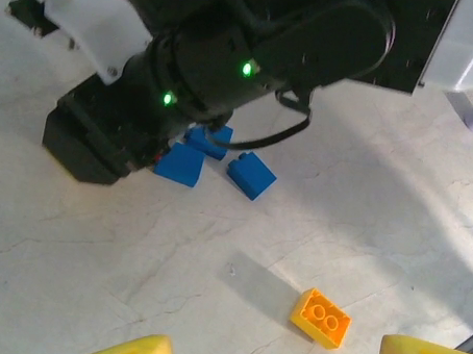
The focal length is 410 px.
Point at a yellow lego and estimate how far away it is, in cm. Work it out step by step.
Position in the image: (321, 318)
Edges: (298, 301), (344, 338)
Apparent size = √((344 − 298)² + (338 − 301)²) = 59 px
Actual size ≈ 5.4 cm
Depth = focal length × actual size / apparent size = 410 × 5.4 / 59 = 37.5 cm
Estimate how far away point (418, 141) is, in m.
0.583
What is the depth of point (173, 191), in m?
0.371
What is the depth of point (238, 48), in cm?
19.1
